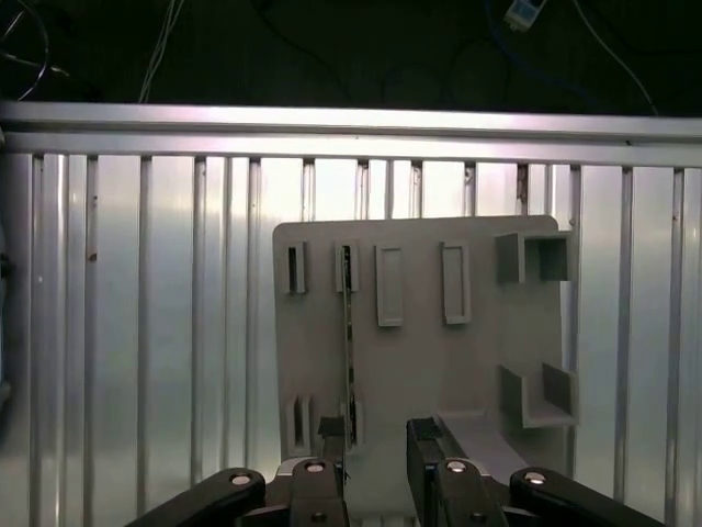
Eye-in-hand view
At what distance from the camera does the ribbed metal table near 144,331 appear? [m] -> 0.320m.
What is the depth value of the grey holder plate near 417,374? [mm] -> 314mm.
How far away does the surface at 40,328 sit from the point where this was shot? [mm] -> 318mm.
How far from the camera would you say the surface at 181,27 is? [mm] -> 1135mm.
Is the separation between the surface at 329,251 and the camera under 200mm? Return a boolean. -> False
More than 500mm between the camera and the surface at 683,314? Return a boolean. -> False
